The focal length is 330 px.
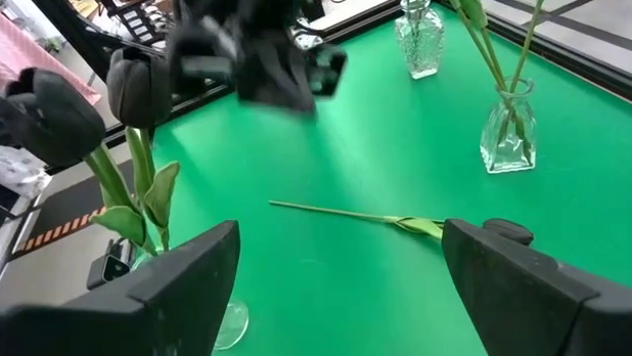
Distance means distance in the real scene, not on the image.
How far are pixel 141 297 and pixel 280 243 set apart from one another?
41.4 centimetres

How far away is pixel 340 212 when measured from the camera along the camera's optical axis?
46.5 centimetres

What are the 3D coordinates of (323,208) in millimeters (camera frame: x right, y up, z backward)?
(11, -44, -483)

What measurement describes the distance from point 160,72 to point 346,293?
296 millimetres

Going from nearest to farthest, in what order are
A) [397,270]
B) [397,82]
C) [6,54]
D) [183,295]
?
[183,295] < [397,270] < [397,82] < [6,54]

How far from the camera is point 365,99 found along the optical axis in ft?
2.05

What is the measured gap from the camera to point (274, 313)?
0.40 m

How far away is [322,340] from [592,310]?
1.120 feet

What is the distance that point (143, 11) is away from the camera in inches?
78.33

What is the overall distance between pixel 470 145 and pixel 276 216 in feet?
0.98

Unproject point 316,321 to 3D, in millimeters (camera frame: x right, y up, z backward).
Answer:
(0, -162, -376)

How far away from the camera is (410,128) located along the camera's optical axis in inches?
21.12

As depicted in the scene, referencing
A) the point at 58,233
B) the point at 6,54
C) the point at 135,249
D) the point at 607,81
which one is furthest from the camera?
the point at 6,54

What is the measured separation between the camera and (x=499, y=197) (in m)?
0.41

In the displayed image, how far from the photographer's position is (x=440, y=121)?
0.53m

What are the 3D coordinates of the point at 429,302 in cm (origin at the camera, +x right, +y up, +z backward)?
(11.9, -13.1, -35.1)

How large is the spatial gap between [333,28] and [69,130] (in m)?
0.78

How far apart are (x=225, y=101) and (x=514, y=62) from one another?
1.961 ft

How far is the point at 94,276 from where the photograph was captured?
1.488 feet

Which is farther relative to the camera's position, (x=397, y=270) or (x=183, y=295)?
(x=397, y=270)

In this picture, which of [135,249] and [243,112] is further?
[243,112]

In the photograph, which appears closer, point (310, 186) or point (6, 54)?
point (310, 186)

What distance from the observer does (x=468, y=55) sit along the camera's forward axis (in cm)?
61.5
